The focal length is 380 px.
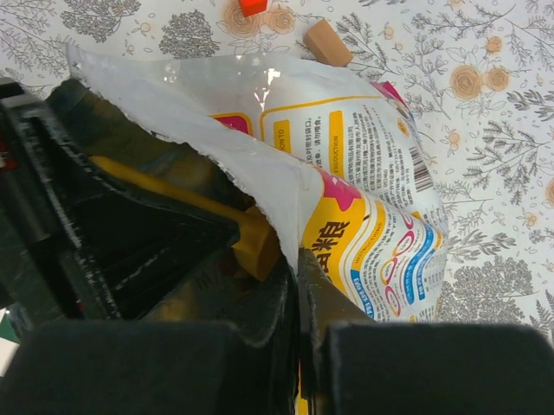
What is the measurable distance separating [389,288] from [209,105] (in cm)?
13.3

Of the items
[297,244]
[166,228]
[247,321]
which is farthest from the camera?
[166,228]

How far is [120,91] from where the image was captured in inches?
6.12

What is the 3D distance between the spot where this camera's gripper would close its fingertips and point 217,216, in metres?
0.059

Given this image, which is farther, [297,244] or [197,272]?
[197,272]

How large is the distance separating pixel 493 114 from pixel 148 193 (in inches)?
16.55

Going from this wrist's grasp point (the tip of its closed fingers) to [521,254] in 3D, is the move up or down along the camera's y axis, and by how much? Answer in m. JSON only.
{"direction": "down", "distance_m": 0.038}

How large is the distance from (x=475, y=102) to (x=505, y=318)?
26.6 centimetres

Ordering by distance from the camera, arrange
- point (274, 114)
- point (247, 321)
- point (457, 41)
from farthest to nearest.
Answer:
point (457, 41), point (274, 114), point (247, 321)

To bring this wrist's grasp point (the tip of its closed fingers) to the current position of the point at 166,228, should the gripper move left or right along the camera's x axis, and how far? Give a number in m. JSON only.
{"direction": "left", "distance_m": 0.058}

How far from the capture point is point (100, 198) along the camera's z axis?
145 mm

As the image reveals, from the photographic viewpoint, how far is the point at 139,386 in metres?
0.031

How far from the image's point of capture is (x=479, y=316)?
43.9cm

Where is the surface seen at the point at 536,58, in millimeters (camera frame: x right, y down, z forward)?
(309, -178, 427)

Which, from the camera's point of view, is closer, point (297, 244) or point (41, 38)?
point (297, 244)

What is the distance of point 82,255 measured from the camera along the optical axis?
138mm

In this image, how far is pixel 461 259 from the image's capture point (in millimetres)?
433

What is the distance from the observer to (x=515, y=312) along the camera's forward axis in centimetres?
44.3

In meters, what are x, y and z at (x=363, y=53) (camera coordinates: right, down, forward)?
(0.095, -0.170, 0.409)

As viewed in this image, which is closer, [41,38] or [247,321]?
[247,321]

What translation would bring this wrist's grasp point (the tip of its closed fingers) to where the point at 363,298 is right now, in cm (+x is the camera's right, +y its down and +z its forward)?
(3.5, 2.6, 3.6)

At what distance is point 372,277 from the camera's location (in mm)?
189

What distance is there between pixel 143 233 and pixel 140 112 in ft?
0.164

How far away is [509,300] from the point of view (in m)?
0.441

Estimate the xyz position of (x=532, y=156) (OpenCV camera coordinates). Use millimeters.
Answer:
(310, -61, 433)

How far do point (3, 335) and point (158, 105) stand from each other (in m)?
0.367

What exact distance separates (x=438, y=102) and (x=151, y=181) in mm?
350
